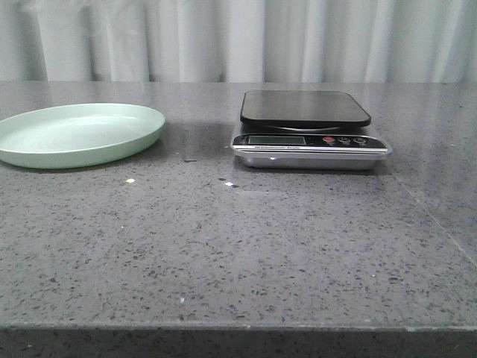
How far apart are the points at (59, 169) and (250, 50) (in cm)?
50.9
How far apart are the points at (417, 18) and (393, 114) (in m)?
0.208
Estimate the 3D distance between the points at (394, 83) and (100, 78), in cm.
66.3
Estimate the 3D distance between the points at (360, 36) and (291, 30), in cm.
14.7
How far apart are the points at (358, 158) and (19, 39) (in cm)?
76.6
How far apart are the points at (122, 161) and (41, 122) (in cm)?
17.2
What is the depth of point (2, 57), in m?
0.753
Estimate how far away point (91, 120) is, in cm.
48.9
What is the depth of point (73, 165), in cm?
33.6
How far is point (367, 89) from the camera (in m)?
0.767
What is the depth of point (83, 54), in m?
0.763
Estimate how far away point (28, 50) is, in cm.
79.3
